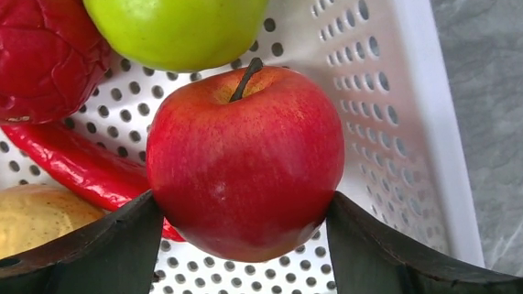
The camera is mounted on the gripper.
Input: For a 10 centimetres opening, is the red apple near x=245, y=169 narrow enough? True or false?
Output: True
